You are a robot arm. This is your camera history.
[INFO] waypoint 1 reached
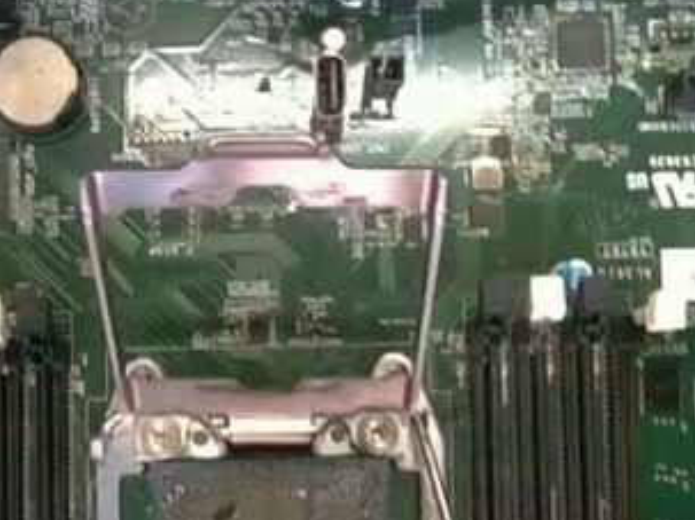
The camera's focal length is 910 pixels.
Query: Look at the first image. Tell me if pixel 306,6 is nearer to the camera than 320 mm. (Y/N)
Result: Y
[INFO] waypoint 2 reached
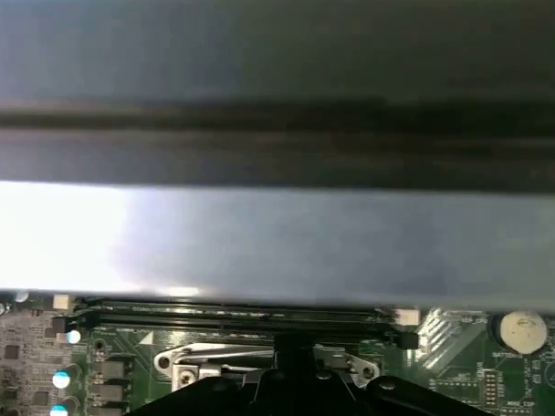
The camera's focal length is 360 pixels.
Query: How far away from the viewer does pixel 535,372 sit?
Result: 162 mm
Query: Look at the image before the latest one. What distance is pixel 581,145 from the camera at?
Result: 211 mm
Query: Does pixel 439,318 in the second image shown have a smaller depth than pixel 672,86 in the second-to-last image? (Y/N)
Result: Y
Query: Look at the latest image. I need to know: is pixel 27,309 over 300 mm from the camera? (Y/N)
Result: N
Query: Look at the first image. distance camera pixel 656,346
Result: 188 mm
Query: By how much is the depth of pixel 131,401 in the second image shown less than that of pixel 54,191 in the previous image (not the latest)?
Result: 38 mm
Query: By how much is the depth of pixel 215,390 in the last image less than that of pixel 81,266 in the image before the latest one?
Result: 104 mm
